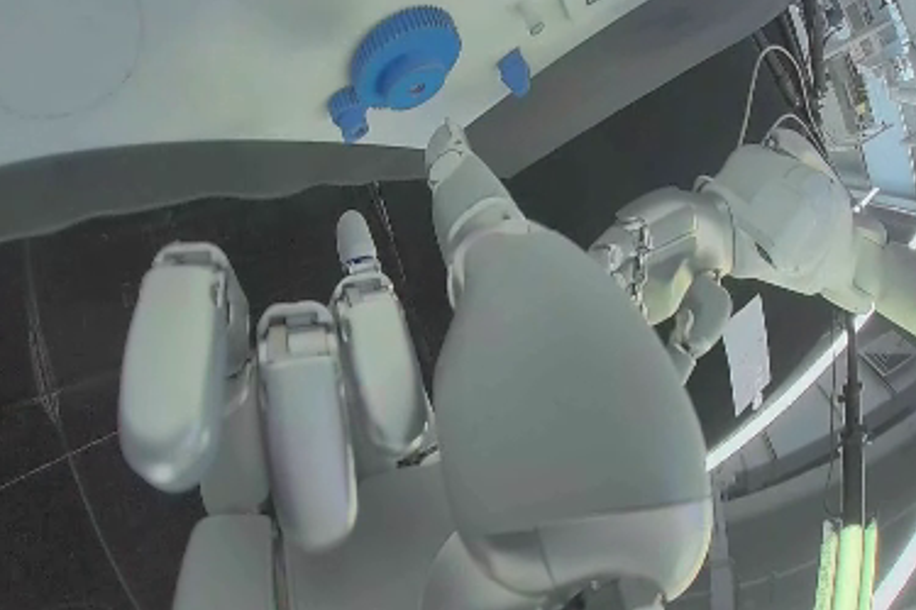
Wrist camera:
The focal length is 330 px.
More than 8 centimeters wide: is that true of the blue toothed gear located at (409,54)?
No

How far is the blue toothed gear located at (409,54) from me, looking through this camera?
About 14.5 centimeters

